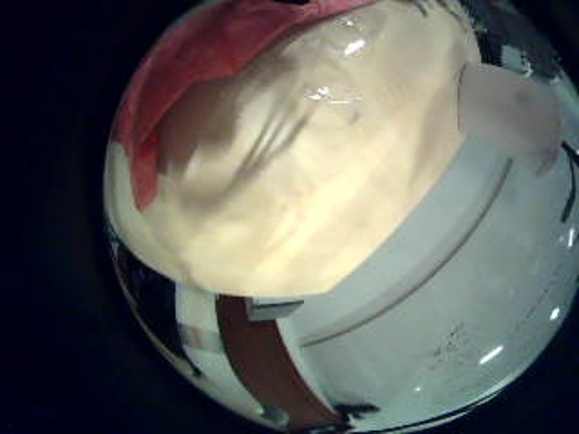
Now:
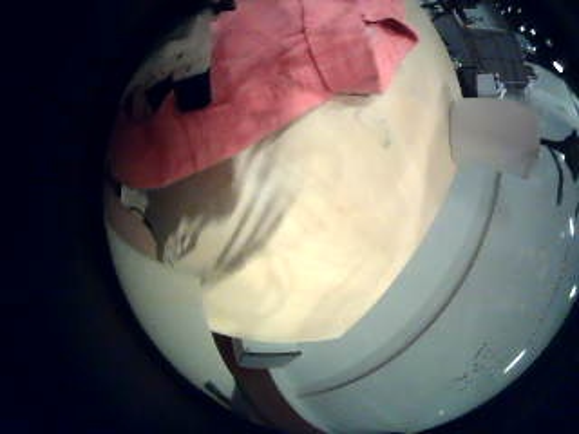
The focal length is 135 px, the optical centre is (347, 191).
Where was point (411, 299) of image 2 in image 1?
[403, 259]
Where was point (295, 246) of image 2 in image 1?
[265, 223]
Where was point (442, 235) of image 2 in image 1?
[442, 203]
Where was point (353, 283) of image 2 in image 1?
[331, 248]
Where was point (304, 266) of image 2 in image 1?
[278, 237]
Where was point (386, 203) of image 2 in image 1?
[360, 179]
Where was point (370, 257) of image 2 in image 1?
[346, 228]
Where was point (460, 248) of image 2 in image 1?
[458, 219]
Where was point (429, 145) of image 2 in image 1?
[426, 111]
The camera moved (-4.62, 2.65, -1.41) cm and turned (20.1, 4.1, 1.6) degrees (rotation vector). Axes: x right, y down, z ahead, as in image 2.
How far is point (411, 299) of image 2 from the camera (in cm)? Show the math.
Match in image 1: (403, 259)
Lens distortion: too large to triangulate
Depth by eye ≈ 51.2 cm
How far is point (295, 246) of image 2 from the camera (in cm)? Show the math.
Match in image 1: (265, 223)
Lens distortion: too large to triangulate
Depth by eye ≈ 11.7 cm
